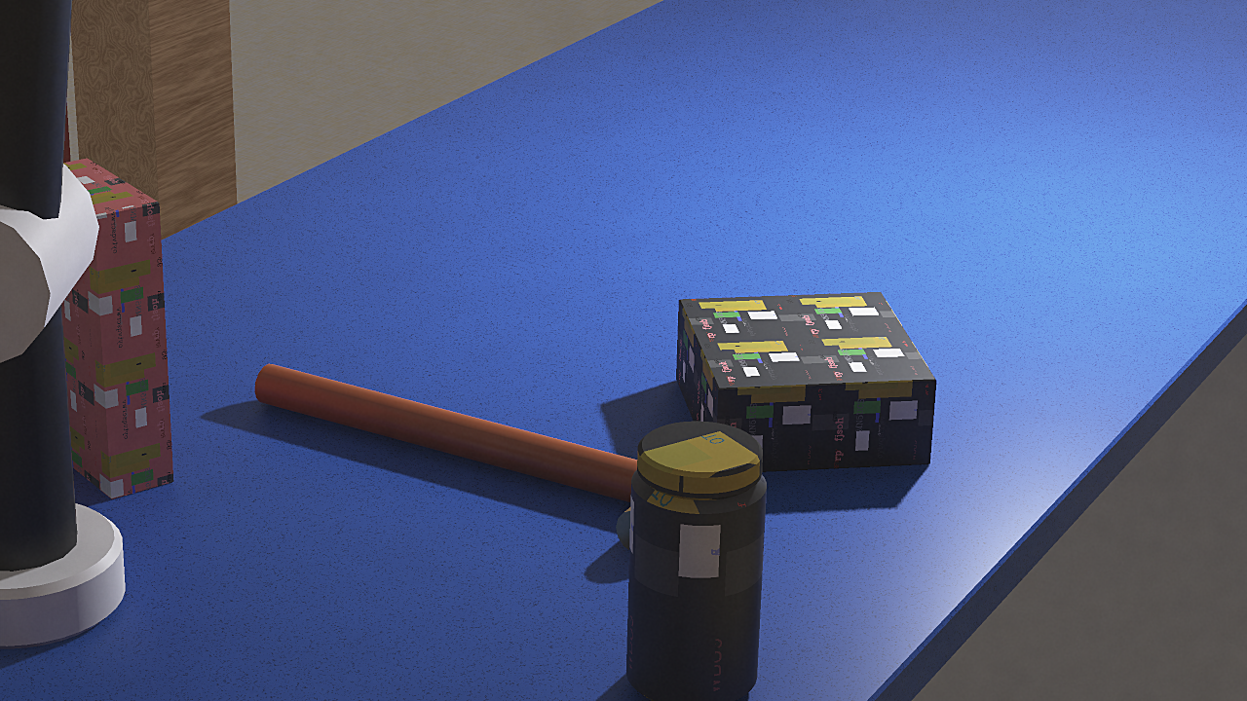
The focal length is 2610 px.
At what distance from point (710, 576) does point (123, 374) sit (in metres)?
0.397

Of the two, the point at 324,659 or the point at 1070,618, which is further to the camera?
the point at 1070,618

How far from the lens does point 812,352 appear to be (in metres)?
1.570

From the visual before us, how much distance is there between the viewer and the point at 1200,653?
2846mm

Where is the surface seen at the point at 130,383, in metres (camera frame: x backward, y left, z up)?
(-1.475, 0.279, -0.018)

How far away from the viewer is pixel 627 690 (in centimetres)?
131.6

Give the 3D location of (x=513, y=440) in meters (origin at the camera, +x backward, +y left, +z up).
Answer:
(-1.525, 0.064, -0.053)

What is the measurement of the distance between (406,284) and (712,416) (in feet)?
1.116

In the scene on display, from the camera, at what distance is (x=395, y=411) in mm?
1561

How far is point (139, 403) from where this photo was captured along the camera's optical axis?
1.483 metres

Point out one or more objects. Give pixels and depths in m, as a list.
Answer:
- hammer [452, 433]: 1.542 m
- box [809, 378]: 1.536 m

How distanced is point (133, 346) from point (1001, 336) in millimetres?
595

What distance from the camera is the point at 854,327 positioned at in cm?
160.7

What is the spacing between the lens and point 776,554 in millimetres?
1453

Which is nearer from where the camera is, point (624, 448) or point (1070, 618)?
point (624, 448)

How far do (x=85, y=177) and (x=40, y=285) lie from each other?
229mm

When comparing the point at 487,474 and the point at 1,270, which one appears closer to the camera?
the point at 1,270

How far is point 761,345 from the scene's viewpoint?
5.180ft
